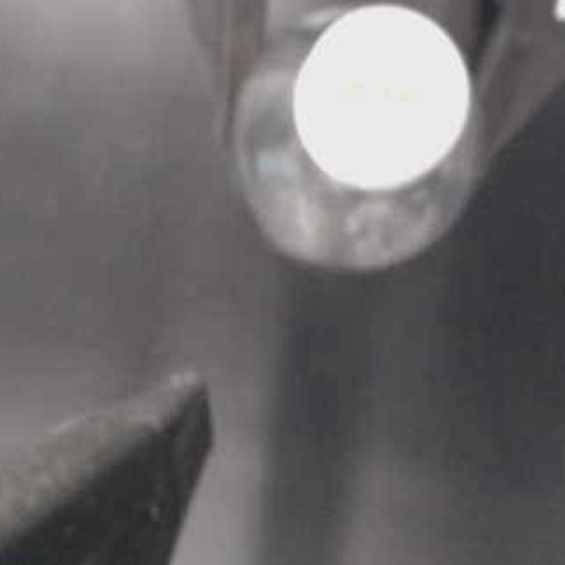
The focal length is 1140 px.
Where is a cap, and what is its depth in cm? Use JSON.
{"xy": [380, 95], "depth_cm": 22.4}
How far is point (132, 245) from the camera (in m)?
0.370
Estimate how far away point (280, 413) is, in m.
0.374
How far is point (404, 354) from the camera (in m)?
0.376
